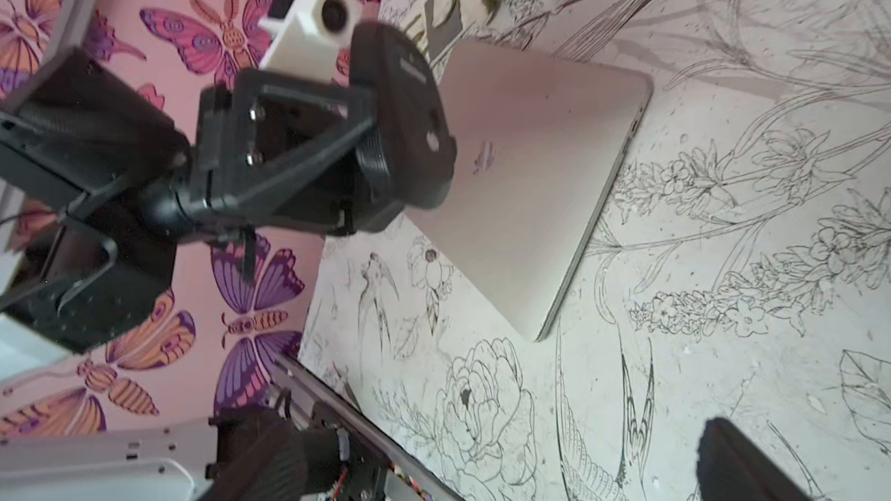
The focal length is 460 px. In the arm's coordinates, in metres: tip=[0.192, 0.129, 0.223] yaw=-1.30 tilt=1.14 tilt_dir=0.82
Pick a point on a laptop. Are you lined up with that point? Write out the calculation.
Laptop: at (544, 116)
Spot straight below the gripper: (835, 427)
Gap right in the picture ≈ -0.163 m
Gap up in the picture ≈ 0.232 m
Picture right, in the arm's axes = (cos(yaw), sin(yaw)) = (cos(-1.30), sin(-1.30)) = (0.267, -0.964)
Picture up, in the arm's axes = (-sin(yaw), cos(yaw)) = (0.964, 0.267)
Move = gap right × picture right + gap up × picture up = -0.163 × (0.267, -0.964) + 0.232 × (0.964, 0.267) = (0.180, 0.219) m
Goal = tip + move = (0.192, 0.129) + (0.180, 0.219) = (0.372, 0.348) m
Distance to move = √(0.180² + 0.219²) = 0.283 m
Lined up (within 0.02 m)? 0.283 ≥ 0.02, so no
